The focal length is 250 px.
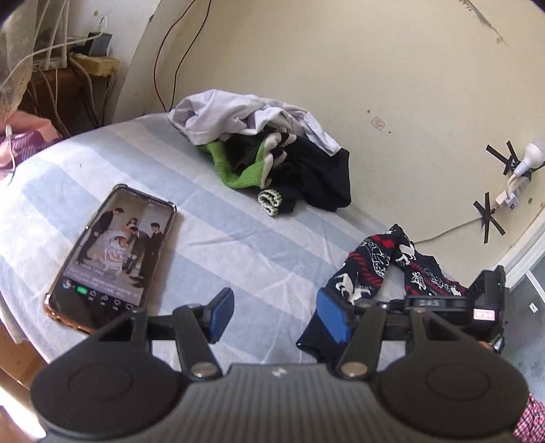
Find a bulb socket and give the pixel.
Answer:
(525, 160)

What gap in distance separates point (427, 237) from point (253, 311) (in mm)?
719

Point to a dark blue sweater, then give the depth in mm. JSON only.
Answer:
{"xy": [371, 262], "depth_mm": 357}

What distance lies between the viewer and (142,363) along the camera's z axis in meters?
0.054

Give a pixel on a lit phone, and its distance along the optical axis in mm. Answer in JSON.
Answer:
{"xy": [112, 252], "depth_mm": 182}

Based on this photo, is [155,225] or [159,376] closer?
[159,376]

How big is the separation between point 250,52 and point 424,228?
70.4 centimetres

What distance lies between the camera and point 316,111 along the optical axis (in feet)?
1.856

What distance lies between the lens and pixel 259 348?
0.200 metres

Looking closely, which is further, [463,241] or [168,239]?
[463,241]

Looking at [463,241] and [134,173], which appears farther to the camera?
[463,241]

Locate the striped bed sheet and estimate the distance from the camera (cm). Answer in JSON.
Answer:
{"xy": [238, 245], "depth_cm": 27.0}

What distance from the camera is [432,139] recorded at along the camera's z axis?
56.1cm

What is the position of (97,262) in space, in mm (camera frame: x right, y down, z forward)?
(-148, 25, 166)

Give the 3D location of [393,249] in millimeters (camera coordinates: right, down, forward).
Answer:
(207, 33, 425)

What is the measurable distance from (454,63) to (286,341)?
737mm

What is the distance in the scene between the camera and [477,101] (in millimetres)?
468

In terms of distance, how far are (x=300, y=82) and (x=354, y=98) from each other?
0.451 ft

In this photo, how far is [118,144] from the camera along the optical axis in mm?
285

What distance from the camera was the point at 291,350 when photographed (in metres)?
0.213

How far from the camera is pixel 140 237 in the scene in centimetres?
21.0
